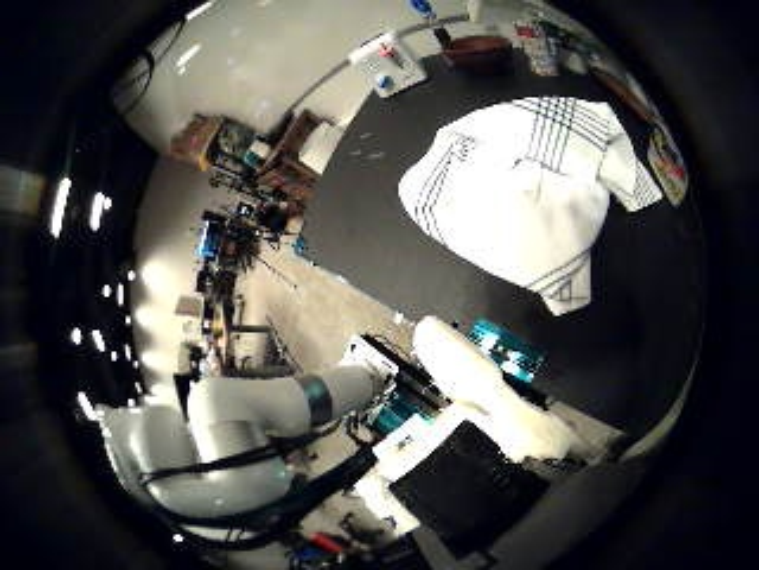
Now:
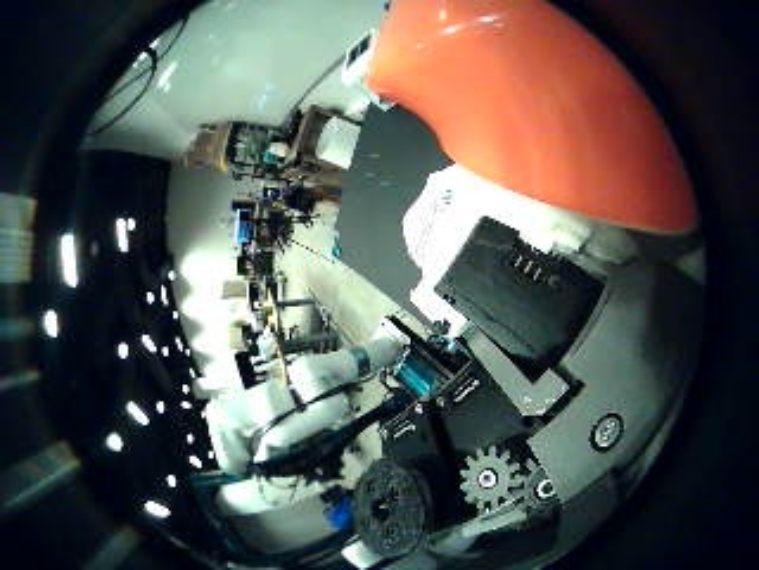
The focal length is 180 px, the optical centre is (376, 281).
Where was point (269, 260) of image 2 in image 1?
[229, 281]
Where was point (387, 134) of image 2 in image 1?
[387, 115]
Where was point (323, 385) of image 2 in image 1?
[242, 440]
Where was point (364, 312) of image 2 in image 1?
[325, 344]
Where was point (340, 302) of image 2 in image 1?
[299, 333]
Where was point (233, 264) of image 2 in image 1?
[193, 279]
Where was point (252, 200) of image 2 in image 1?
[224, 214]
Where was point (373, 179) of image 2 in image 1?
[360, 157]
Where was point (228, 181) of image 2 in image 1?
[205, 186]
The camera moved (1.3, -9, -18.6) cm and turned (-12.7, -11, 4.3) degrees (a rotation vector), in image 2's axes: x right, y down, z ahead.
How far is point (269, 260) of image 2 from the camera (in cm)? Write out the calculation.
In image 1: (229, 281)
Lens distortion: too large to triangulate
Depth ≈ 504.6 cm
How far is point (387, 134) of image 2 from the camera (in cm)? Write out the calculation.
In image 1: (387, 115)
Lens distortion: too large to triangulate
Depth ≈ 45.7 cm
